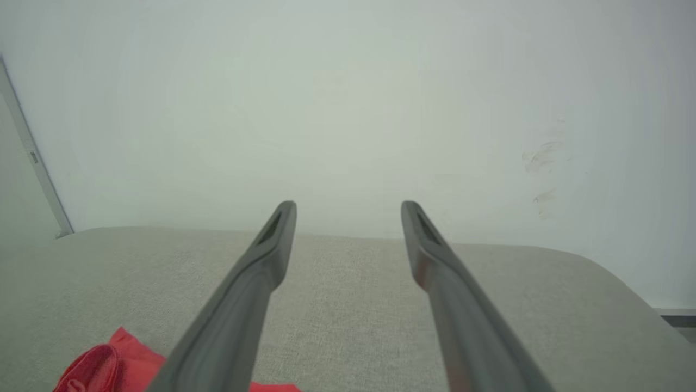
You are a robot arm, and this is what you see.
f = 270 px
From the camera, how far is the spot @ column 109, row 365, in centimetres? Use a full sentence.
Measured from the camera, the spot @ column 109, row 365 is 21.8 cm away.
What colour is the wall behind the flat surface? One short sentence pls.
The wall is white.
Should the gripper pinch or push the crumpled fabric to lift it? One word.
Pinch
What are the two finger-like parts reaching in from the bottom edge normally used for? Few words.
gripping and holding objects
